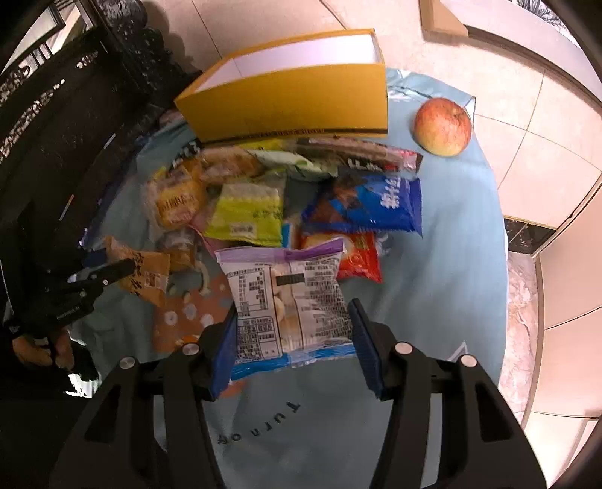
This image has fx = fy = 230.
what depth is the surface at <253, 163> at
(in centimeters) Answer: 26.2 cm
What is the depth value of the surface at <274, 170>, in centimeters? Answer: 25.2 cm
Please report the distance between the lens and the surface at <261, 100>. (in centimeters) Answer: 27.0 cm
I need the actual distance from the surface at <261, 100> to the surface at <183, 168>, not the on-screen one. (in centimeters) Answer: 15.0 cm
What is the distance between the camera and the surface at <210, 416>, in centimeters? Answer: 17.9 cm
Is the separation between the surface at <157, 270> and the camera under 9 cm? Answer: No
